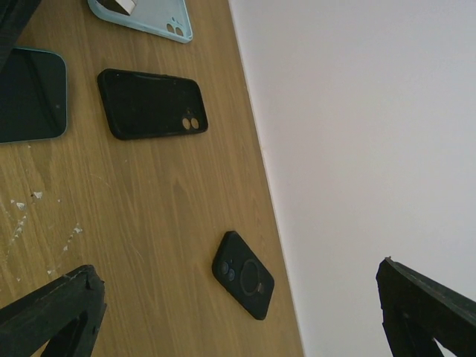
The distance from the gripper fingertips to the light blue case near (x=161, y=18) is what? Tell me briefly. Answer: My estimate: 39.3 centimeters.
Quick check: fingertips to the small black phone near (x=236, y=268), along the approach axis, how far? Tell me briefly. Answer: Something like 25.1 centimeters.
